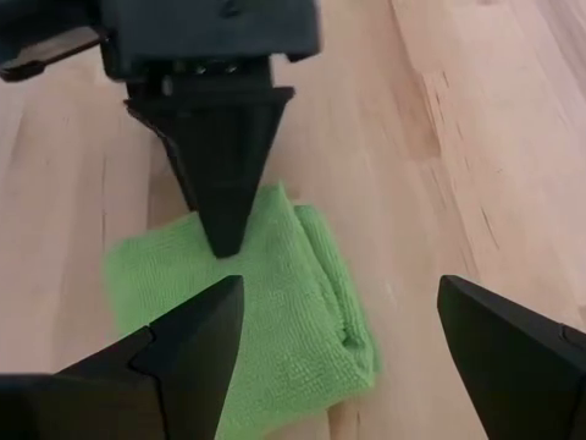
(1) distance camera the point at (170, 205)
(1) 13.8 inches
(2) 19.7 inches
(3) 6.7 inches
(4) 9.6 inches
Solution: 4
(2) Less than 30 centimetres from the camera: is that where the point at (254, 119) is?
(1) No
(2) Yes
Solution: 2
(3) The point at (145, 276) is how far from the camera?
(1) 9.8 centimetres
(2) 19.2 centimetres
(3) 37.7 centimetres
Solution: 2
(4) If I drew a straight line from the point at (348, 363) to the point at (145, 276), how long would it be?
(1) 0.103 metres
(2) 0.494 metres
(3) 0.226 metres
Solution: 1
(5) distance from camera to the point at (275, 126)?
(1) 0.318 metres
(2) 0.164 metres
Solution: 2
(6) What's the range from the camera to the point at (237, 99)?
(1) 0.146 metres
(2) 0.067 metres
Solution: 1
